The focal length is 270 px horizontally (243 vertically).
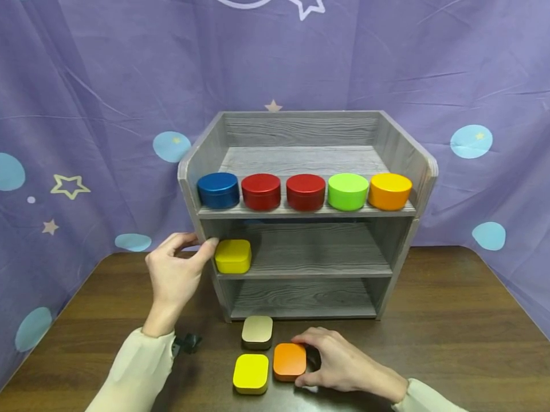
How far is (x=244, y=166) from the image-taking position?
0.495m

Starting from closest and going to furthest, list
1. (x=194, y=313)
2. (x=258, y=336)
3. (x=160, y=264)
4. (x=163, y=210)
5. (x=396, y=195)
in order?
(x=396, y=195) < (x=160, y=264) < (x=258, y=336) < (x=194, y=313) < (x=163, y=210)

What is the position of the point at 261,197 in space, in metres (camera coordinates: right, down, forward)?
(-0.018, -0.013, 0.368)

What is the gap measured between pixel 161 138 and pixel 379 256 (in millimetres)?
495

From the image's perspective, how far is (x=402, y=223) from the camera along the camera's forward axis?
0.407 meters

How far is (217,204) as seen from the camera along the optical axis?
377 millimetres

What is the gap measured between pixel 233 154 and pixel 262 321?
1.190 feet

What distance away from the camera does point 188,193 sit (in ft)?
1.155

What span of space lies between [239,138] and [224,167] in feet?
0.356

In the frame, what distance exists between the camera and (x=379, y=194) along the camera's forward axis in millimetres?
356

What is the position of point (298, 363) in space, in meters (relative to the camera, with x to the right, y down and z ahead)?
(0.040, 0.295, 0.458)

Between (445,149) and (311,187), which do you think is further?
(445,149)

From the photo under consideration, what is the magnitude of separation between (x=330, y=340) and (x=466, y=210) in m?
0.467

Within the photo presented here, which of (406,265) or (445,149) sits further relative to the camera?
(406,265)

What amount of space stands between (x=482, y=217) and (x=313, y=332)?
1.659 ft

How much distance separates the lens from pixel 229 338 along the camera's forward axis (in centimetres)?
54.5

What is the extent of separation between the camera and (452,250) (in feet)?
2.380

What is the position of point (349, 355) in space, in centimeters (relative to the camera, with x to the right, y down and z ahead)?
(11.5, 25.6, 41.2)

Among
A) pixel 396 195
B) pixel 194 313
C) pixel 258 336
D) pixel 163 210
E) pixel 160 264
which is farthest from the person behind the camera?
pixel 163 210

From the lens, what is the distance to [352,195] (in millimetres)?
360

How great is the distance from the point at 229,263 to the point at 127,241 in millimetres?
425

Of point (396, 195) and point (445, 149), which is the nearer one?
point (396, 195)

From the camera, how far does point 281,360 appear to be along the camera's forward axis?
464 mm
